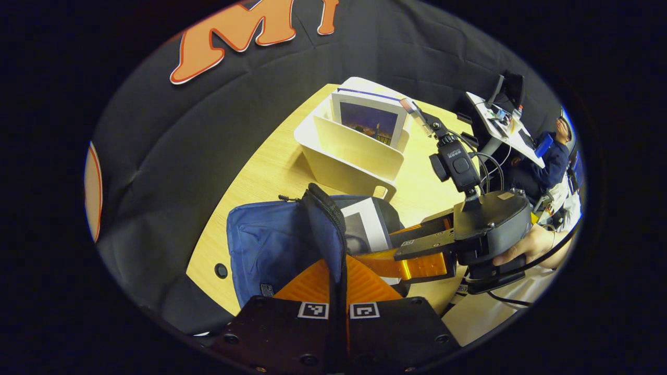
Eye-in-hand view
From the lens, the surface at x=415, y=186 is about 43.9 cm away.
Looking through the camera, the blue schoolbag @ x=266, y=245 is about 32.2 cm away.
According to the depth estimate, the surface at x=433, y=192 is 42.3 cm from the camera.
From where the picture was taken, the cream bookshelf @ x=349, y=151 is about 41.1 cm away.
